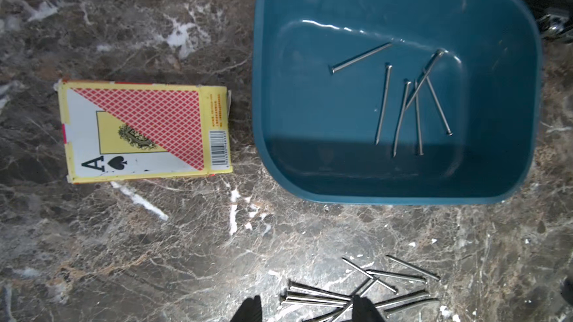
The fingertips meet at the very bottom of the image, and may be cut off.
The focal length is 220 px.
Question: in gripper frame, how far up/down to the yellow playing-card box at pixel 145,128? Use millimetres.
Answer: The gripper should go 48 mm up.

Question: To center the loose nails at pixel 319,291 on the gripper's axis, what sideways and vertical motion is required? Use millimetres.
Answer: Move the gripper 11 mm to the right and 102 mm down.

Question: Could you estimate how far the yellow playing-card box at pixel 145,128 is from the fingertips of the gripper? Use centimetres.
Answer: Something like 16.4 cm.

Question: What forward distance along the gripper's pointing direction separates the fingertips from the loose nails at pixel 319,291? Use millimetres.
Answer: 89 mm or so.

